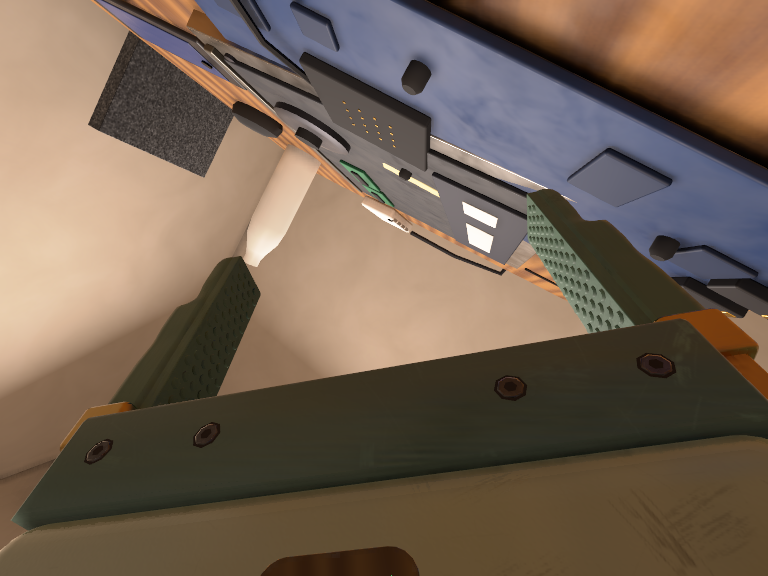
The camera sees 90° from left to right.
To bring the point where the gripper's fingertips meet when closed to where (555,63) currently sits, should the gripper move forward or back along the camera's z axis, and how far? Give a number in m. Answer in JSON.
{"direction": "forward", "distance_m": 0.047}

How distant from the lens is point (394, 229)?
7.633 ft

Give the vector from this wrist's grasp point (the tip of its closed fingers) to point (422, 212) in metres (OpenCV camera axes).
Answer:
(0.076, -0.133, 0.604)

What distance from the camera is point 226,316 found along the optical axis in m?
0.133

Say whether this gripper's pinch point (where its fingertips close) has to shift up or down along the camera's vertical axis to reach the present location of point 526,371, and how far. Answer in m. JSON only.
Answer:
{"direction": "down", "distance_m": 0.029}

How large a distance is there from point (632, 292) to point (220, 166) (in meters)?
2.327

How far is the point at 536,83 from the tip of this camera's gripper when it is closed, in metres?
0.127

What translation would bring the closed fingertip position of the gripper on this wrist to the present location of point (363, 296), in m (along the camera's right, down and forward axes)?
(-0.125, 0.068, 2.209)

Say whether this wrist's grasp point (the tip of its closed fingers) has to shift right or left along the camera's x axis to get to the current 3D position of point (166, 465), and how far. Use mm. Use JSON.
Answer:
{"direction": "left", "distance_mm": 34}

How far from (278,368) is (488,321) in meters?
1.351

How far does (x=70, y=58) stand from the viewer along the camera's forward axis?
1.288 meters

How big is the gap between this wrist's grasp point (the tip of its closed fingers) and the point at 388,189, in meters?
0.573

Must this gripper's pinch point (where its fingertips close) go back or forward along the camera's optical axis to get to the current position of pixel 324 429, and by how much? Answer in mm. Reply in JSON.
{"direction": "back", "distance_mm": 92}

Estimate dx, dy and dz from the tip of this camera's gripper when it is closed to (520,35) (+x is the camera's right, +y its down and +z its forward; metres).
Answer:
(0.069, -0.110, 0.040)

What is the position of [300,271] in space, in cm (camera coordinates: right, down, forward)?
(-53.6, -10.6, 246.6)

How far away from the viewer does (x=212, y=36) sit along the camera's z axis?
0.394 metres

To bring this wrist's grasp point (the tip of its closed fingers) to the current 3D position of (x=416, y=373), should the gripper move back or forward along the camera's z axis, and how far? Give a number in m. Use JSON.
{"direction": "back", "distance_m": 0.087}

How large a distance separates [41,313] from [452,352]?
1960 mm

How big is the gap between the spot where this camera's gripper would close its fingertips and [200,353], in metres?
0.075

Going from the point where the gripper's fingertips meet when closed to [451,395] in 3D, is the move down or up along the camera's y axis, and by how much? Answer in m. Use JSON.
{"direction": "down", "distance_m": 0.033}
